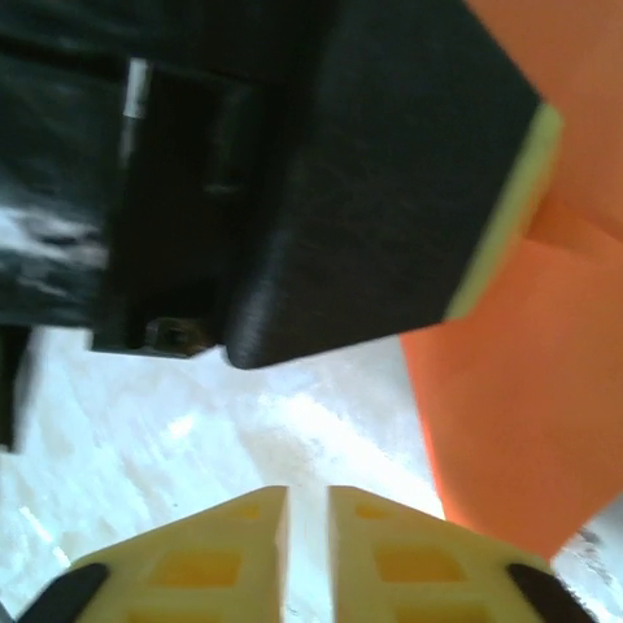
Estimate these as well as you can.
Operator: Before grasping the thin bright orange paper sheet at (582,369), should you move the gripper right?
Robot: yep
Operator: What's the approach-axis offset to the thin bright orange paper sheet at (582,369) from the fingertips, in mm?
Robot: 21 mm
